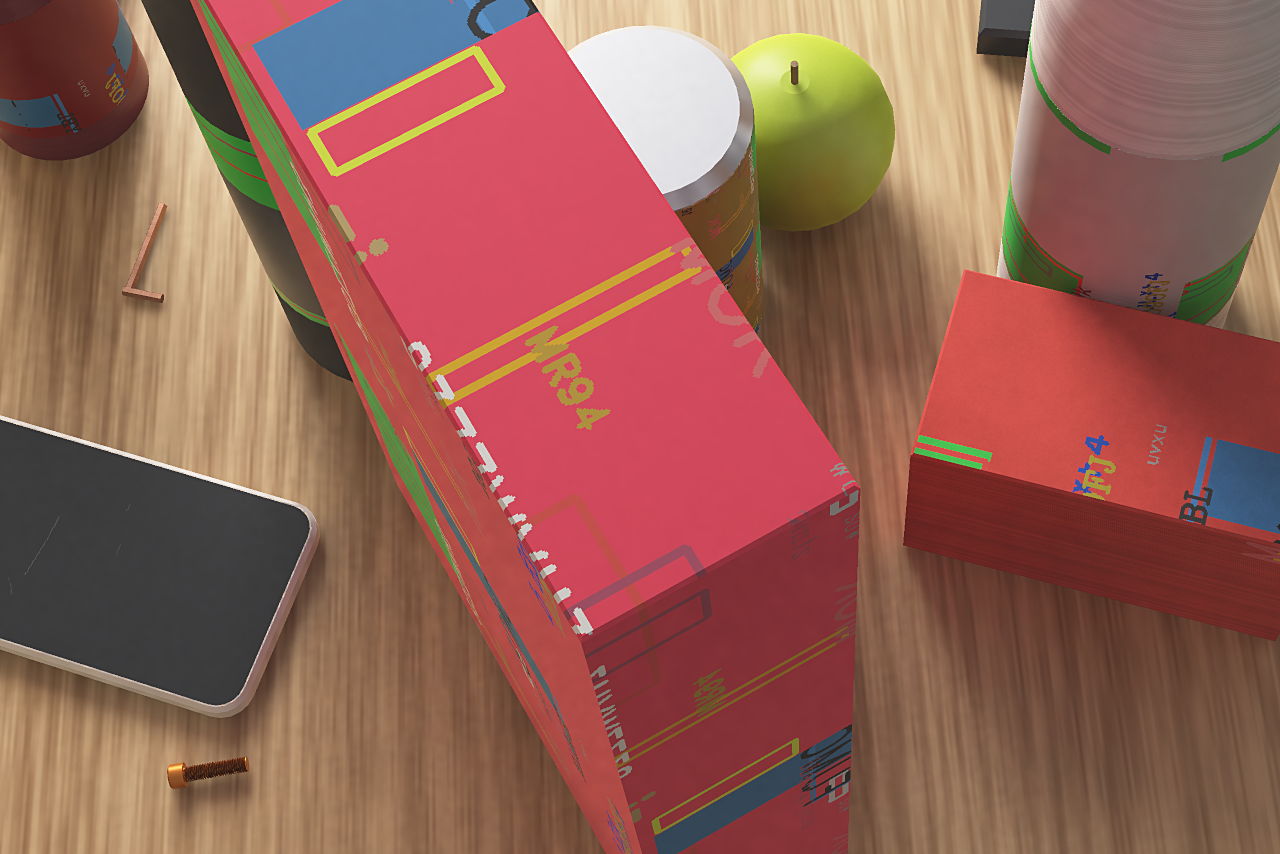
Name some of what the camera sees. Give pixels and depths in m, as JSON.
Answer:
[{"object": "bolt", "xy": [203, 771], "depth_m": 0.696}]

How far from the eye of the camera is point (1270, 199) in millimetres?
761

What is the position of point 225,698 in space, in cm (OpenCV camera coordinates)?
(-13.0, 8.5, 70.3)

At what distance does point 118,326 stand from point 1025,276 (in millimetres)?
310

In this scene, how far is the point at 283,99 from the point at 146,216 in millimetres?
360

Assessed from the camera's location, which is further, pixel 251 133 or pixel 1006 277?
pixel 1006 277

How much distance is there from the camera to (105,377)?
2.511 feet

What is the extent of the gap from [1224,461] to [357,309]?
277 mm

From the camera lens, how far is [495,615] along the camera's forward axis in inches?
23.33

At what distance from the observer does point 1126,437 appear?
650 millimetres

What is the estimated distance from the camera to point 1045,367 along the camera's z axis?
66.2 cm

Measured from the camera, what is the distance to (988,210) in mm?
767

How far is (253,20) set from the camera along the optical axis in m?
0.456

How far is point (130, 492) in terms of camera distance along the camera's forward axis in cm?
73.7

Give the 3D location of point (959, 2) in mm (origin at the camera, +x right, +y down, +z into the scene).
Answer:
(115, -153, 805)

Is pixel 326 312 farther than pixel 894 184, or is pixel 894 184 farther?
pixel 894 184

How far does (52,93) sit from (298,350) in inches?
4.84

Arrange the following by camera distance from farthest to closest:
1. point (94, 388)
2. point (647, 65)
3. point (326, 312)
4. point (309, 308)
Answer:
point (94, 388), point (309, 308), point (647, 65), point (326, 312)
